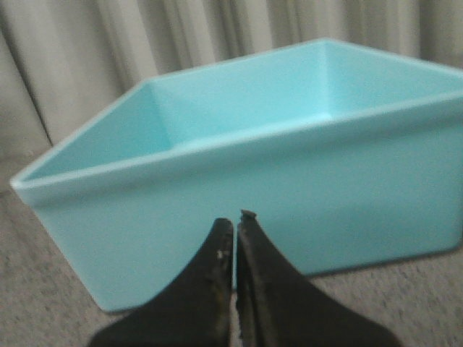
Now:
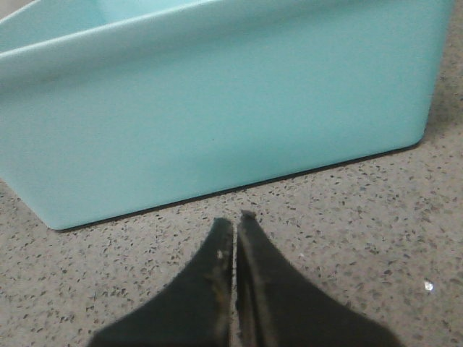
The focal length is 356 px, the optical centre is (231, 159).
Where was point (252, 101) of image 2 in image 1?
[299, 207]
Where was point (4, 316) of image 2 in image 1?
out of view
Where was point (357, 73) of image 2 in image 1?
[396, 188]
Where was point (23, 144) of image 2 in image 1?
[97, 237]
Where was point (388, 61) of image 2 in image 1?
[423, 180]
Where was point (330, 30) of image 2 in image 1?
[371, 154]
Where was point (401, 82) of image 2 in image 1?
[436, 197]
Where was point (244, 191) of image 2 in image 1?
hidden
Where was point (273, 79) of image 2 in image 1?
[320, 190]
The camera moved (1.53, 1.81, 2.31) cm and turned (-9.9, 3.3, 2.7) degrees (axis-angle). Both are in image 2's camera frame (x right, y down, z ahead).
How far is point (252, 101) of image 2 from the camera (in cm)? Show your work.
Match in image 1: (299, 207)
Lens distortion: small
With the camera's turn undone = (299, 207) rotated by (9.9, -3.3, -2.7) degrees = (278, 142)
Disparity in y = 142 - 101 = 41 px
Pixels from centre = 142 - 159 = -17 px
Depth = (focal length * move down - pixels from centre * move ahead) / disparity = (356 * 1.81 - (-17) * 2.31) / 41 = (644.36 - (-39.27)) / 41 = 683.63 / 41 = 16.7 cm
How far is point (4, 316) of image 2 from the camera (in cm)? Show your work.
Match in image 1: out of view, so can't triangulate
Estimated depth ≈ 16.8 cm
